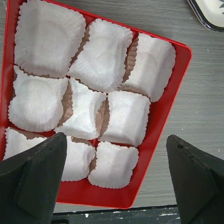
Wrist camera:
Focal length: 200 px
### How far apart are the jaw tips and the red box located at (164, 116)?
5.1 inches.

